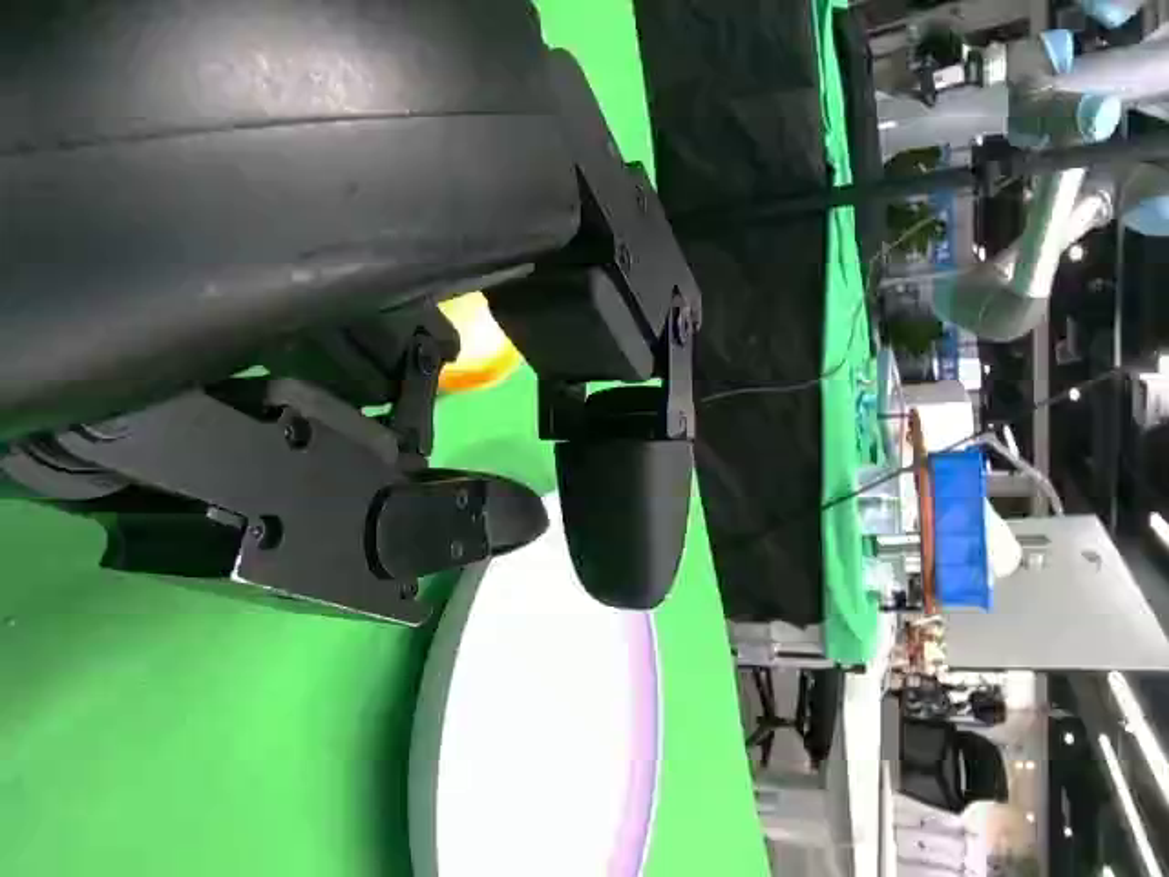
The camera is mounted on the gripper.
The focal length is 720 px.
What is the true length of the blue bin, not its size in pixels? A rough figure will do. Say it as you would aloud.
twenty-three centimetres
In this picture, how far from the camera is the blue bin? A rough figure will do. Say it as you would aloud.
one hundred eight centimetres
